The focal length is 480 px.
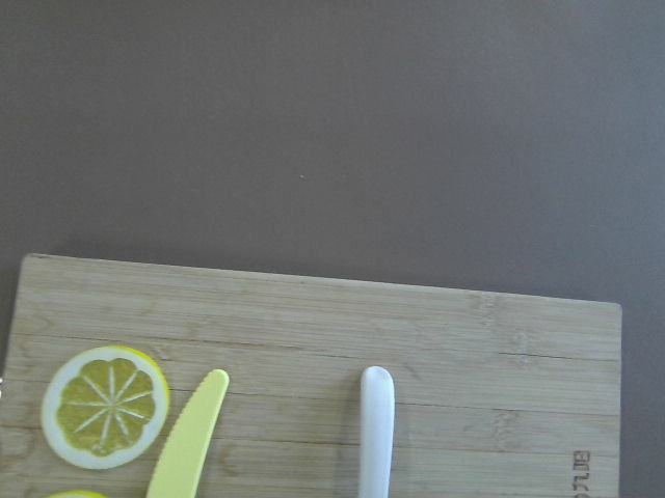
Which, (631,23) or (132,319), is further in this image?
(631,23)

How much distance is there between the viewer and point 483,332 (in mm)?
269

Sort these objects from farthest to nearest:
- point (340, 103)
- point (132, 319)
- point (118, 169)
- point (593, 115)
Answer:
point (593, 115)
point (340, 103)
point (118, 169)
point (132, 319)

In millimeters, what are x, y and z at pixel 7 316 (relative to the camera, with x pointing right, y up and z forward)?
(-171, -34, 253)

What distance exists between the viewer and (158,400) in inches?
9.38

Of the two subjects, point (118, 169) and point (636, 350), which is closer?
point (118, 169)

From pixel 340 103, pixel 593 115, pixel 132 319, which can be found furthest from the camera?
pixel 593 115

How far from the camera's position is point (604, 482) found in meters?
0.266

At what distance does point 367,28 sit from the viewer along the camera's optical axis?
0.299 meters

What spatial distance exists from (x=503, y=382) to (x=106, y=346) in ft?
0.687

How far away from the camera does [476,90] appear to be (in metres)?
0.303

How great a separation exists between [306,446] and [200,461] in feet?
0.173

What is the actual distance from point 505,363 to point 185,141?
21.9cm

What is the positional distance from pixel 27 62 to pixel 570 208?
33.2cm

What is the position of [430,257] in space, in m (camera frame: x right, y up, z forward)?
(0.058, -0.004, 0.286)

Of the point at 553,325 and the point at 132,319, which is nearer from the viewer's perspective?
the point at 132,319

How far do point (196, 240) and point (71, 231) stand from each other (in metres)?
0.067

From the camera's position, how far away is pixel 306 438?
9.84 inches

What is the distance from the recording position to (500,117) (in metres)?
0.303

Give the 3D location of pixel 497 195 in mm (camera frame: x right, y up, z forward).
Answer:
(101, 35, 297)

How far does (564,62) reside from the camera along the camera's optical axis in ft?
1.029

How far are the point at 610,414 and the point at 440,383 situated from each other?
0.331 feet

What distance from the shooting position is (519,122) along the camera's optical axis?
0.304 m
